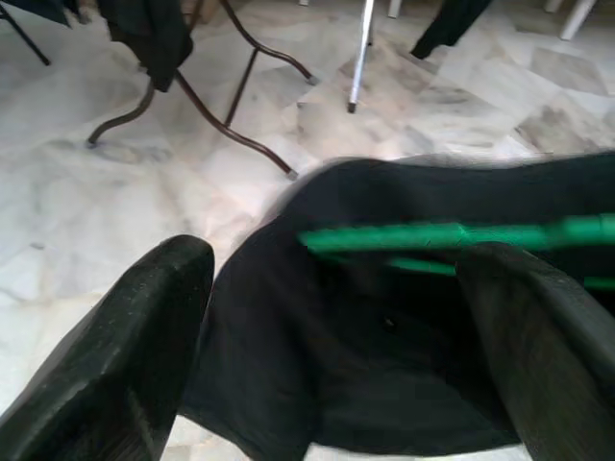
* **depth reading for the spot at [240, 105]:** 1.16 m
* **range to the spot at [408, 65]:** 1.32 m
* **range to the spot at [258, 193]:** 0.97 m
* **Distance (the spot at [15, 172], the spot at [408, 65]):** 1.21 m
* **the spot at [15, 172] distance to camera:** 0.97 m
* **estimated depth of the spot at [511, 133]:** 1.16 m
